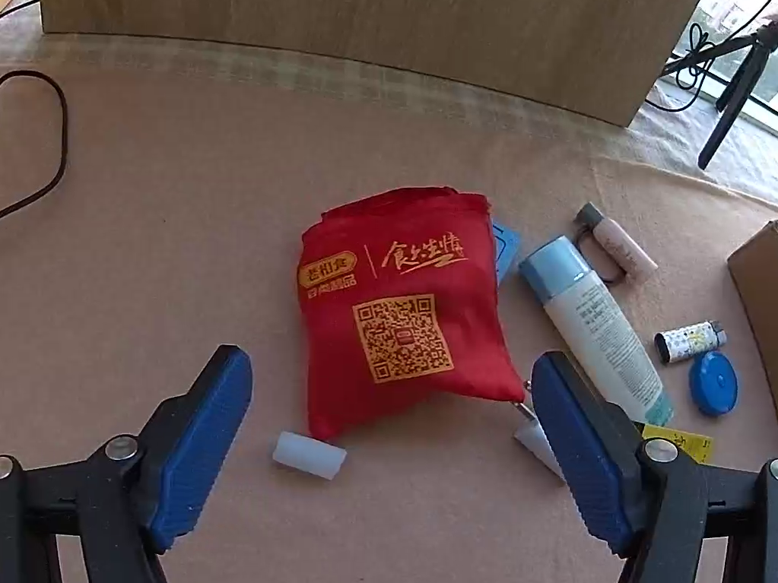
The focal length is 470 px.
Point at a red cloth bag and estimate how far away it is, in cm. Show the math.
Location: (395, 277)
Endpoints: (305, 325), (496, 289)
Size in the image = √((496 − 305)² + (325 − 289)²) = 194 px
True size ≈ 9.0 cm
Distance = focal length × true size / size in the image = 470 × 9.0 / 194 = 21.8 cm
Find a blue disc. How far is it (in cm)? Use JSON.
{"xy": [712, 375], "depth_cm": 26.6}
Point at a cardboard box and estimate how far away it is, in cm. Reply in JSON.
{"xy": [763, 270], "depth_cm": 31.3}
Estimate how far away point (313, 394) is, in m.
0.196
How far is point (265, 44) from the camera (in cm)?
33.4
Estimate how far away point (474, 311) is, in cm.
21.0
